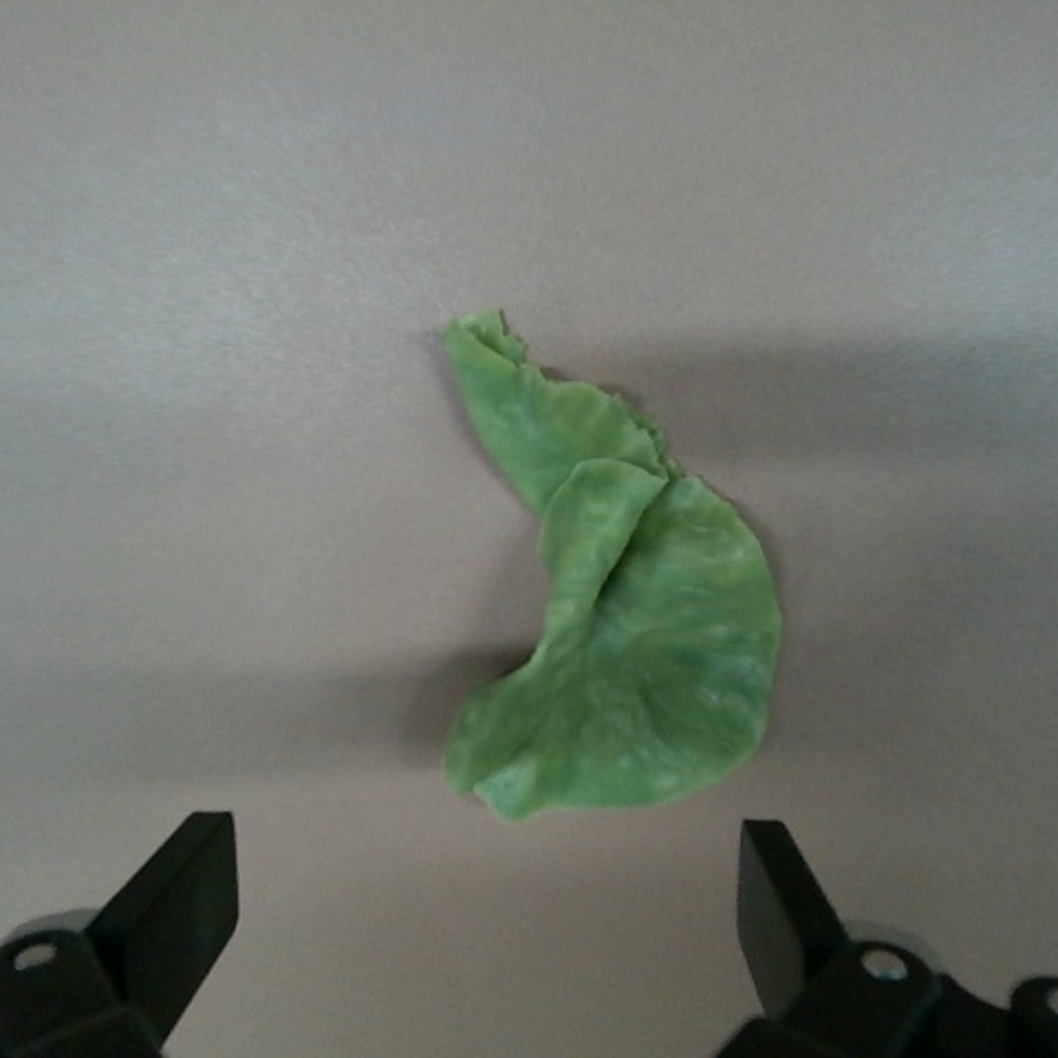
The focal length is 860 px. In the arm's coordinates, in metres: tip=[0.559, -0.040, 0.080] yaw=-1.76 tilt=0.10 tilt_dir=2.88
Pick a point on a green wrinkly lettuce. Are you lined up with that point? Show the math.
Green wrinkly lettuce: pixel (635, 704)
Spot straight below the gripper: (507, 709)
Offset right in the image ≈ 0.037 m
Offset up in the image ≈ -0.002 m
Image right, in the arm's axes = (cos(yaw), sin(yaw)) = (cos(-1.76), sin(-1.76)) = (-0.188, -0.982)
Image up, in the arm's axes = (-sin(yaw), cos(yaw)) = (0.982, -0.188)
Move = offset right × image right + offset up × image up = 0.037 × (-0.188, -0.982) + (-0.002) × (0.982, -0.188) = (-0.009, -0.036) m
New position = tip + move = (0.559, -0.040) + (-0.009, -0.036) = (0.550, -0.076) m
Length of the move = √((-0.009)² + (-0.036)²) = 0.037 m
Lined up (within 0.02 m)? 0.037 ≥ 0.02, so no
